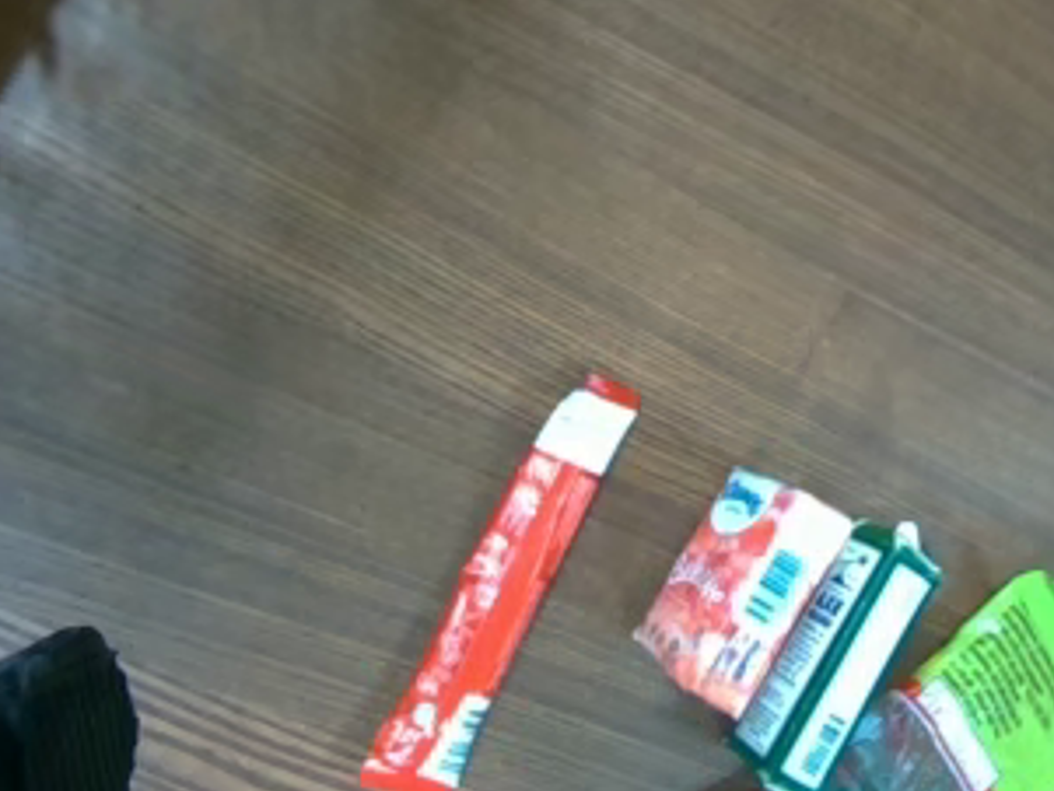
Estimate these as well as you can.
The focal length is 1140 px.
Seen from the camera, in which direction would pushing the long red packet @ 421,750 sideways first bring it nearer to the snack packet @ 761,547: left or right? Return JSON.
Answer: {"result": "right"}
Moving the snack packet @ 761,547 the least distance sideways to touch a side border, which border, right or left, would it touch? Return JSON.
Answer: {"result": "right"}
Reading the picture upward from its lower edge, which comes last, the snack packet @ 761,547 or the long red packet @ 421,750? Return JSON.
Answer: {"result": "the snack packet"}
